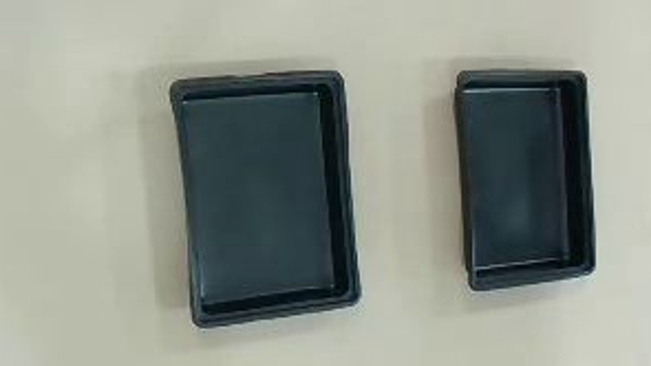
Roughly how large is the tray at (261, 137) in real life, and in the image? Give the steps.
True size ≈ 18.8 cm
Edges: (255, 77), (278, 314)
Apparent size = √((278 − 255)² + (314 − 77)²) = 238 px
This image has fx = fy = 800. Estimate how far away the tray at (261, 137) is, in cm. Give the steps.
Depth = focal length × true size ÷ apparent size = 800 × 18.8 ÷ 238 = 63.2 cm
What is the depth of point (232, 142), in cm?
62.4
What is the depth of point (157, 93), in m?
0.603
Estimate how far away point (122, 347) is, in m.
0.627
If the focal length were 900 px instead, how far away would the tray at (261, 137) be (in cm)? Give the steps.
Depth = focal length × true size ÷ apparent size = 900 × 18.8 ÷ 238 = 71.1 cm
